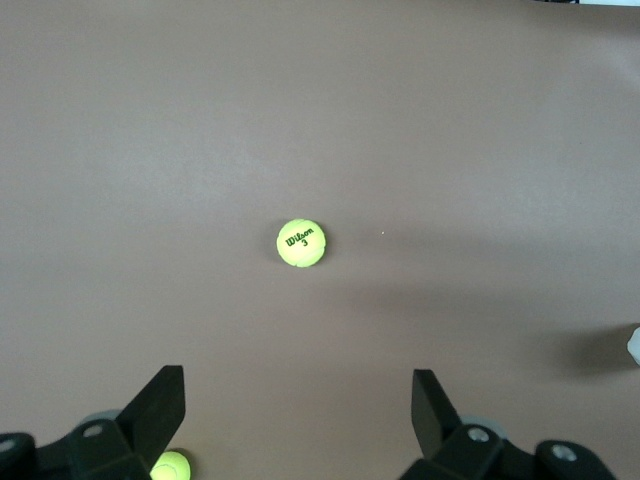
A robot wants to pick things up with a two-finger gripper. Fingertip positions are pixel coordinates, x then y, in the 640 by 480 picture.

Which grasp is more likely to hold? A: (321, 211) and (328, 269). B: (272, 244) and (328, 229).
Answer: B

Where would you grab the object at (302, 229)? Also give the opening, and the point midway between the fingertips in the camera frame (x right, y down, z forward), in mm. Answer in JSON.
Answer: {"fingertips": [[275, 227], [328, 257]], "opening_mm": 88, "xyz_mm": [-30, -3, 559]}

